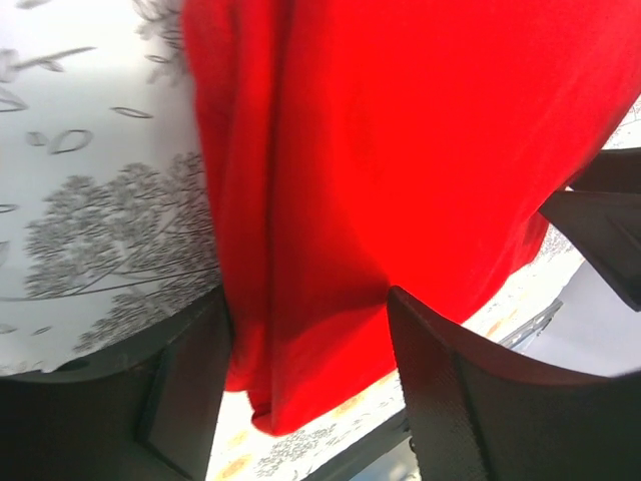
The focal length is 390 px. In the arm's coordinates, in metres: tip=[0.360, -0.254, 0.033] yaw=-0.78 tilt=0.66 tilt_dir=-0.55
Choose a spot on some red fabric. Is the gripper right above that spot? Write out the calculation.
Red fabric: pixel (388, 140)
Where the gripper would land: (309, 291)
Error right in the picture ≈ 0.029 m
Error up in the picture ≈ 0.055 m
Picture right, in the arm's axes = (cos(yaw), sin(yaw)) = (cos(-0.78), sin(-0.78)) = (0.711, -0.703)
Picture up, in the arm's axes = (-sin(yaw), cos(yaw)) = (0.703, 0.711)
Move = error right · picture right + error up · picture up = 0.029 · (0.711, -0.703) + 0.055 · (0.703, 0.711) = (0.059, 0.019) m
Target = tip + move = (0.360, -0.254) + (0.059, 0.019) = (0.419, -0.235) m
Length of the move = √(0.059² + 0.019²) = 0.062 m
Lined up (within 0.02 m)? 0.062 ≥ 0.02, so no
